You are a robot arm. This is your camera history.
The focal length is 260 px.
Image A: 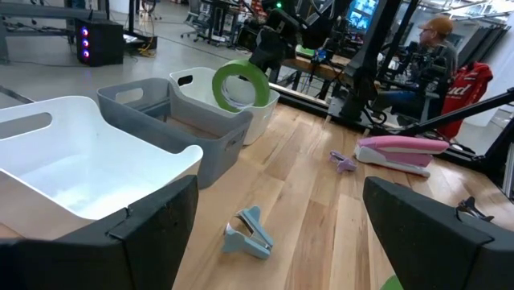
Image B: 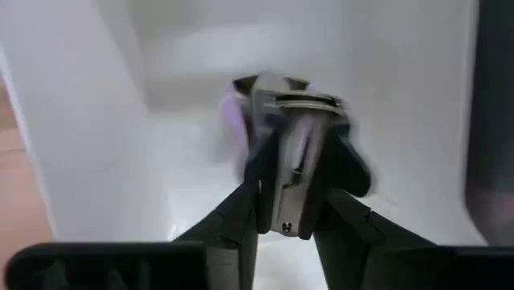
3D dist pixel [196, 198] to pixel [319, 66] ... 0.10 m
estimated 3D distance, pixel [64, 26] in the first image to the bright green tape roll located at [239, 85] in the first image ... 4.26 m
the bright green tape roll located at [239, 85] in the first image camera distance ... 0.56 m
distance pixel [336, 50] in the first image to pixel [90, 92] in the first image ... 2.31 m
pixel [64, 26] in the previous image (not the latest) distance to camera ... 3.54 m
